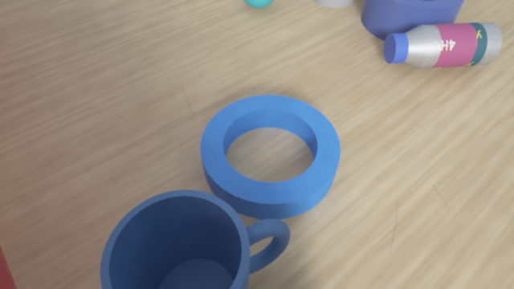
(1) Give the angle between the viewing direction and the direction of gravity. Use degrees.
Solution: 39 deg.
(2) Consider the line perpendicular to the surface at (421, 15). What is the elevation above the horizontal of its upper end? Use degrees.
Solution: 0 deg.
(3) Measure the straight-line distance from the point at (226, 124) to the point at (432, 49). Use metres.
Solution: 0.22 meters.
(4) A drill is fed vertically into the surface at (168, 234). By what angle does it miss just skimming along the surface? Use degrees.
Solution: 4 deg.
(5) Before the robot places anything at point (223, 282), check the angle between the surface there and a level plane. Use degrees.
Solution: 0 deg.
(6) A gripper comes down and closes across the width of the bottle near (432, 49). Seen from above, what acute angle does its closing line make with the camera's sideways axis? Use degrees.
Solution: 85 deg.
